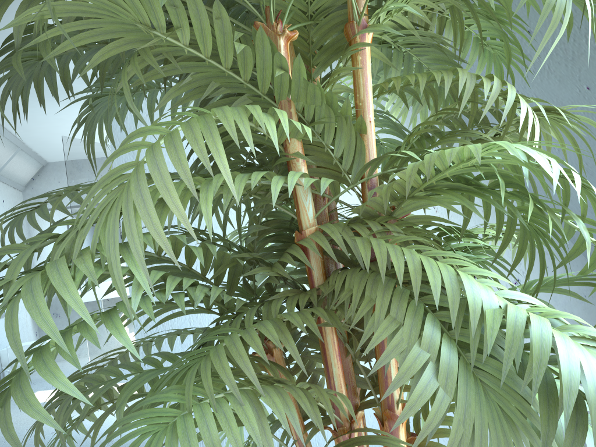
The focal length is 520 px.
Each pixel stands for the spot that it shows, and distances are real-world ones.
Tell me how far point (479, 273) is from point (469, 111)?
1.24ft

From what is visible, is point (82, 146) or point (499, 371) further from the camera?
point (82, 146)

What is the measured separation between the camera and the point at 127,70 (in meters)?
0.58

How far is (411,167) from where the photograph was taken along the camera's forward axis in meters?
0.51

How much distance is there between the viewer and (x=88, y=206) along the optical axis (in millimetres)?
472

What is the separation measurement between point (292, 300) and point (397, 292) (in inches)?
6.0

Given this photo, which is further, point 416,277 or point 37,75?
point 37,75

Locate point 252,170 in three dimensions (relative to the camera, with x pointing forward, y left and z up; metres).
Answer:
(0.81, 0.07, 0.08)

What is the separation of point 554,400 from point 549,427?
0.08 feet

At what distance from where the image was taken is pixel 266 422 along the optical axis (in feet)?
1.50

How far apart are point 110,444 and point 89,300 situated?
1.47ft

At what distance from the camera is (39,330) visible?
159 cm

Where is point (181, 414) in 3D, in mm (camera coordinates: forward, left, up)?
(462, 104, -171)

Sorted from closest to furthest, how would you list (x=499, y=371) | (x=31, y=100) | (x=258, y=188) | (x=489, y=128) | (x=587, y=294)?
(x=499, y=371), (x=258, y=188), (x=489, y=128), (x=31, y=100), (x=587, y=294)

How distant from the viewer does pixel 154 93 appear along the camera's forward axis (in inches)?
35.3

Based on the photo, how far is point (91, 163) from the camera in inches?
36.2

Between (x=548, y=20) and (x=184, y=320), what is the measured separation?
1367 mm

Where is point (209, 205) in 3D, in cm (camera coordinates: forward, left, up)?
(53, 9, 2)

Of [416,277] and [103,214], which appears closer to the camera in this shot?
[103,214]

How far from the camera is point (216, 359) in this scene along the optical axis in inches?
19.2

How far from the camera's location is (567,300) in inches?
78.1

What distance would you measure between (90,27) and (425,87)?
1.51ft

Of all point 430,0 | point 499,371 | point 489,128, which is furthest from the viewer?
point 489,128
